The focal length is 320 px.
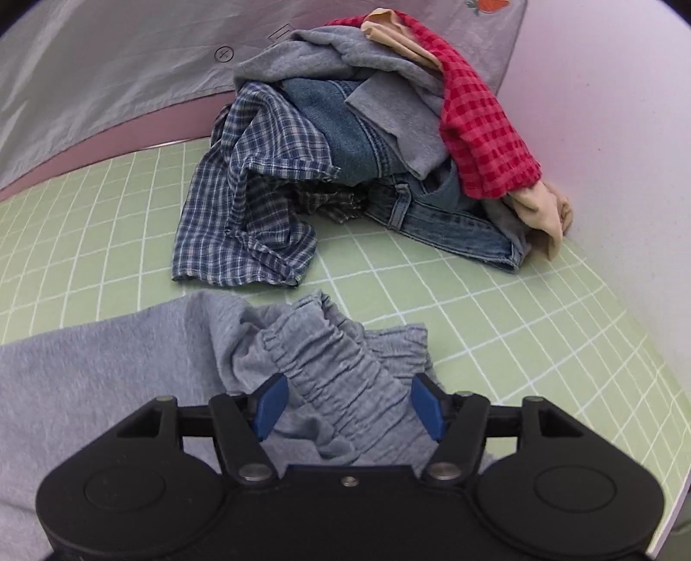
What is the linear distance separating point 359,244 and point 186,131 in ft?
1.11

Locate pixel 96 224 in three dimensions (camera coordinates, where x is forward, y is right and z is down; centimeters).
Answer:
(25.7, -27.3, -8.2)

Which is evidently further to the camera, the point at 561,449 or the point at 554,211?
the point at 554,211

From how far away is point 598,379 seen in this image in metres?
0.24

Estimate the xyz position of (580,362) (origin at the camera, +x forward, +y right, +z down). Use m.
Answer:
(0.249, 0.218, 0.059)

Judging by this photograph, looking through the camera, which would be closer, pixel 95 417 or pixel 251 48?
pixel 95 417

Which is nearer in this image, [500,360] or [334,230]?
[500,360]

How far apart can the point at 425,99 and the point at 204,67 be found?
1.114 ft

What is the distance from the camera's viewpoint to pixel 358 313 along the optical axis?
24.3cm

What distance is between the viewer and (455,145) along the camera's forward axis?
0.24m

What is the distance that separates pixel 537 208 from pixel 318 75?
23.2 centimetres

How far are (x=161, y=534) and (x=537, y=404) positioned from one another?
0.10 meters

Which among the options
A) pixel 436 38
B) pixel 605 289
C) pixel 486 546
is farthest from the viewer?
pixel 605 289

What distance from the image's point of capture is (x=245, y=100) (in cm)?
22.0

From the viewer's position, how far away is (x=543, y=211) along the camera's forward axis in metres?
0.26

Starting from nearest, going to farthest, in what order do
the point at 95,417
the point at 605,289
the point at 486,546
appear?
the point at 486,546, the point at 95,417, the point at 605,289

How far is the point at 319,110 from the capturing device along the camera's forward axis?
23.4 cm

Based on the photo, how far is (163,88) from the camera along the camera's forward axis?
0.33 meters

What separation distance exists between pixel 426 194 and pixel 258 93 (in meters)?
0.17

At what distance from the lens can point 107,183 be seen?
1.005 ft

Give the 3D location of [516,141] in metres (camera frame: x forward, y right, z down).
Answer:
(0.250, 0.155, -0.151)

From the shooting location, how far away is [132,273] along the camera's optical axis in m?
0.23

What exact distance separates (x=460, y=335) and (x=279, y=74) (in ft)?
0.88
